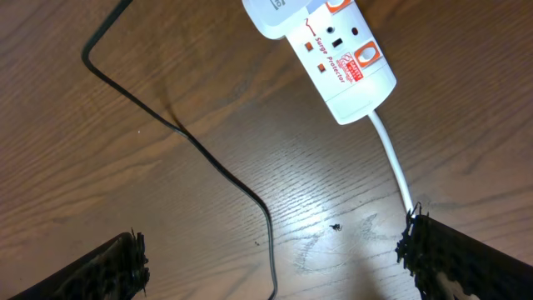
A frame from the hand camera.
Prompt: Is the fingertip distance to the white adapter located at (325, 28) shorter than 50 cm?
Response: Yep

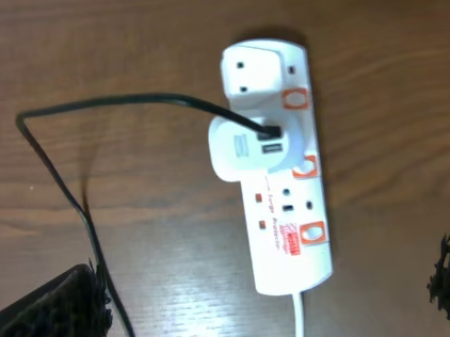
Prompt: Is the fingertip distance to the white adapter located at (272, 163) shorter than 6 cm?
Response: Nope

